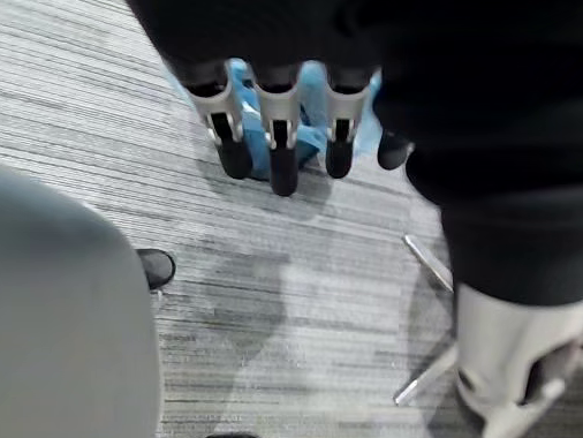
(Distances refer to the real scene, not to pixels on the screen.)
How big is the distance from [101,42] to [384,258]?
22.97 inches

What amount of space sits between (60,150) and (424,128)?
23.60 inches

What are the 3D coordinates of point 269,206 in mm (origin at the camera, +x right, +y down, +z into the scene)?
(-37, -19, 606)

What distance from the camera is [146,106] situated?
1.901 feet

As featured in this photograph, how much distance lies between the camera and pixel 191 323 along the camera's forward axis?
21.31 inches

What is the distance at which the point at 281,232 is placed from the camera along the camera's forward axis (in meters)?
0.605

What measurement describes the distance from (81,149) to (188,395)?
1.304 ft

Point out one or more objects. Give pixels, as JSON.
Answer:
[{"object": "blue bag", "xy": [241, 84]}]

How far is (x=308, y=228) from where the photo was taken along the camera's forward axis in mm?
621

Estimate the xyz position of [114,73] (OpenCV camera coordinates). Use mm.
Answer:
(-267, -219, 577)

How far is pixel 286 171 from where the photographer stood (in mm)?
191

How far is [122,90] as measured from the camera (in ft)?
1.886

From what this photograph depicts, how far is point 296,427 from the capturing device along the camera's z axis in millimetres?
560

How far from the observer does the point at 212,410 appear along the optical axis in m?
0.529

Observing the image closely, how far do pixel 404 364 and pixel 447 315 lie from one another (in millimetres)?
139
